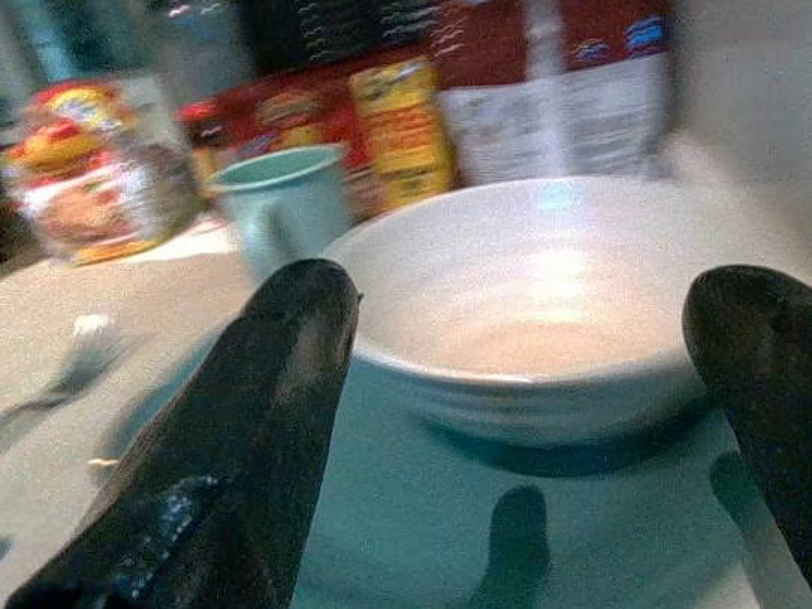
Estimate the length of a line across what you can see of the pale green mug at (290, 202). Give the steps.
Actual size ~ 6.7 cm
Opposite edges: (235, 228), (341, 180)
Size in pixels = sqrt((341 - 235)**2 + (228 - 180)**2) = 116 px
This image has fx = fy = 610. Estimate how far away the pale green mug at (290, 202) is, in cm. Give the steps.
Distance = focal length * actual size / size in pixels = 610 * 6.7 / 116 = 35.2 cm
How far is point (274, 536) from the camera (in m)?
0.07
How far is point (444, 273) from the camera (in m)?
0.26
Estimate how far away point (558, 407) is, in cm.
15.4
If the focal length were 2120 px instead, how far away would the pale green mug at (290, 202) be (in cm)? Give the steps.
Distance = focal length * actual size / size in pixels = 2120 * 6.7 / 116 = 122.4 cm
